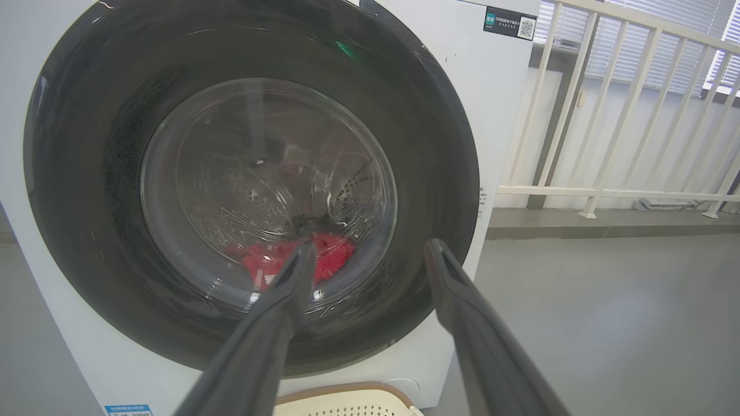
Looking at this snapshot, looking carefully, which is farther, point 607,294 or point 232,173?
point 607,294

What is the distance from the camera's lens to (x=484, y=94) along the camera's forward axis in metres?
0.340

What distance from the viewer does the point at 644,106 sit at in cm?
149.5

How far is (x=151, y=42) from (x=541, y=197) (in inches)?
77.83

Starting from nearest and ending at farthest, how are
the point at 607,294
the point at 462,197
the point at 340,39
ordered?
the point at 340,39
the point at 462,197
the point at 607,294

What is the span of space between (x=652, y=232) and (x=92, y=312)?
243.4cm

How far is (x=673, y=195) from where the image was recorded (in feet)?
5.730

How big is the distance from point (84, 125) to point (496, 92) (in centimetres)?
44.3

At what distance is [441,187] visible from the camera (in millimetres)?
338

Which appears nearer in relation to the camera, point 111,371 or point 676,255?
point 111,371

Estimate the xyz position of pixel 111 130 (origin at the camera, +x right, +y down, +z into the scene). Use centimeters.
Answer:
(-25.7, -9.3, 26.4)

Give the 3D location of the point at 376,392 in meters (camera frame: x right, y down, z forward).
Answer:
(0.008, 0.302, 0.502)

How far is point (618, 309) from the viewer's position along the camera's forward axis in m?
0.992

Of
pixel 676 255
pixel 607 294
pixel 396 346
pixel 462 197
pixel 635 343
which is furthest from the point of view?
pixel 676 255

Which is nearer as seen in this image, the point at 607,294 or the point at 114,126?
the point at 114,126

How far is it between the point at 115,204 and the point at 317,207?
24.7 cm

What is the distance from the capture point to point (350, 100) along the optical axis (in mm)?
296

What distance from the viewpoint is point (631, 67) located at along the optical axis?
1.399 metres

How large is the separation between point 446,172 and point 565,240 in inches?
60.95

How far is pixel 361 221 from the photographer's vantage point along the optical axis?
43.4cm

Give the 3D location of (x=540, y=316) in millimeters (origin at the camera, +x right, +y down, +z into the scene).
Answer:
(563, 310, 931)

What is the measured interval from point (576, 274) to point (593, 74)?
3.491 feet

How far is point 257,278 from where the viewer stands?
0.445 m
